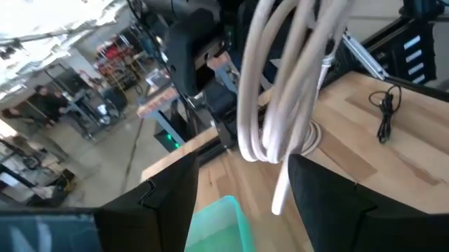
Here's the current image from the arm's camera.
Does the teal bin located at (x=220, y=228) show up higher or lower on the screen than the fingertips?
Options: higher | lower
lower

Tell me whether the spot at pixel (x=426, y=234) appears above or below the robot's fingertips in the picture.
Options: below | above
below

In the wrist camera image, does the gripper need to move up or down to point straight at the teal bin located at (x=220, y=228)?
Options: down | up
down

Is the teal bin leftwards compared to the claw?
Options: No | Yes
Yes

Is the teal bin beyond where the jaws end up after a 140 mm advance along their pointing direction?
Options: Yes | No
Yes

